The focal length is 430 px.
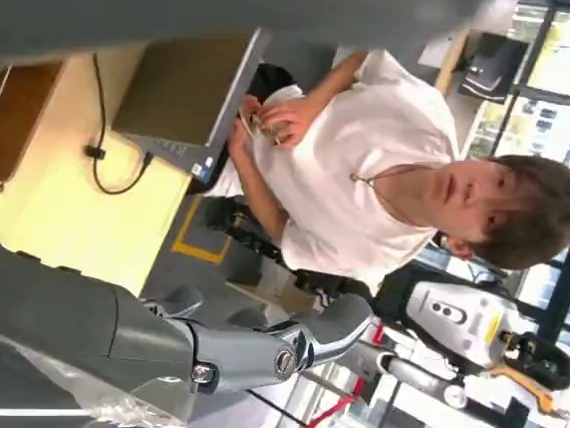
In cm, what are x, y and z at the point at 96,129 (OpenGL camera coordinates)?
(-23.5, 10.6, -51.5)

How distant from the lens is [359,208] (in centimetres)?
87.2

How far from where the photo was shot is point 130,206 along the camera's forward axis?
615 millimetres

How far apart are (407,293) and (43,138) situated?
154.1cm

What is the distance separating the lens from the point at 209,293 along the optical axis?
7.977 feet

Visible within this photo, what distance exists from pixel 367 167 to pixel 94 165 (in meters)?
0.520

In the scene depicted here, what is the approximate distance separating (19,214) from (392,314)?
1.553m

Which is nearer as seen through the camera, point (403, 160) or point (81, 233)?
point (81, 233)

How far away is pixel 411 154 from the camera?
0.840 metres

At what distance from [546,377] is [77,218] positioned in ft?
5.585

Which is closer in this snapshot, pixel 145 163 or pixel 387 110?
pixel 145 163

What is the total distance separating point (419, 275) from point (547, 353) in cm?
50.9

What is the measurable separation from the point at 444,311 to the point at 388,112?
1069mm

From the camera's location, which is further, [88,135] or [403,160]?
[403,160]

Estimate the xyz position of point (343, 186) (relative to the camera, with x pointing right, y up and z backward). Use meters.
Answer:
(0.114, 0.056, -0.878)

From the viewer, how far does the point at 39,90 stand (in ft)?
0.998

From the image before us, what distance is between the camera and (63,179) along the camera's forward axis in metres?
0.493

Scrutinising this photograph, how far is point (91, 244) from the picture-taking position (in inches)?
22.51

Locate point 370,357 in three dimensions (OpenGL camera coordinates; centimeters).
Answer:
(33.7, -57.5, -177.6)

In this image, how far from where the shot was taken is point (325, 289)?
1948 millimetres

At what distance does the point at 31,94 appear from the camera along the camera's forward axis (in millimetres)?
305
